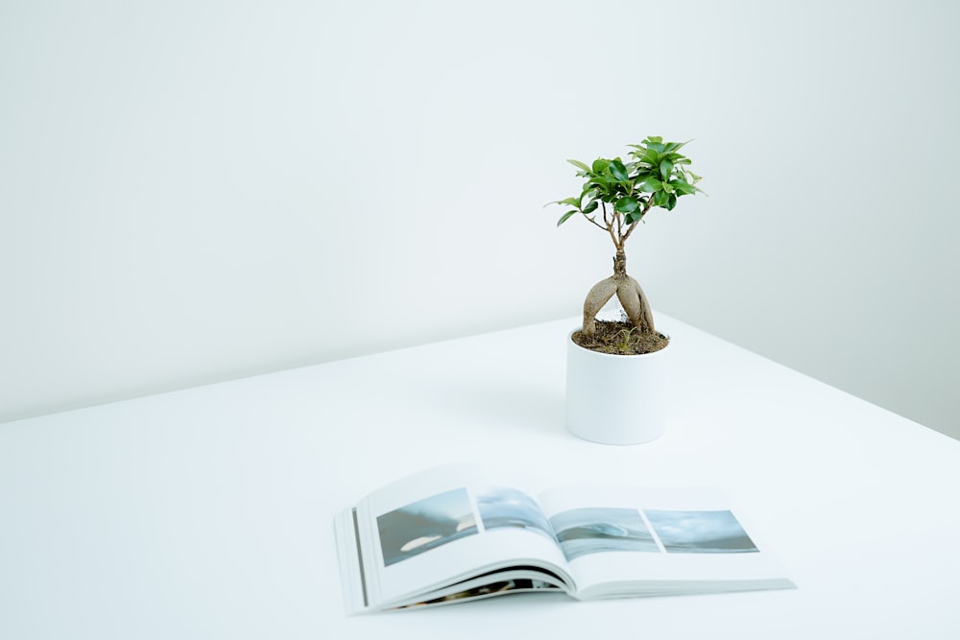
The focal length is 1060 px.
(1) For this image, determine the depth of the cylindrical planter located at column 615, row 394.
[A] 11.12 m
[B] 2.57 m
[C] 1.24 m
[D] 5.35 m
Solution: C
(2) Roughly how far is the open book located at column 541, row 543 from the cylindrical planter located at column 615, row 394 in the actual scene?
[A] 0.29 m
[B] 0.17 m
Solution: A
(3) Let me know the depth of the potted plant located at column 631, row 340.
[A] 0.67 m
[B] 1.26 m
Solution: B
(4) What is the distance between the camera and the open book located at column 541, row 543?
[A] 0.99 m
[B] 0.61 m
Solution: A
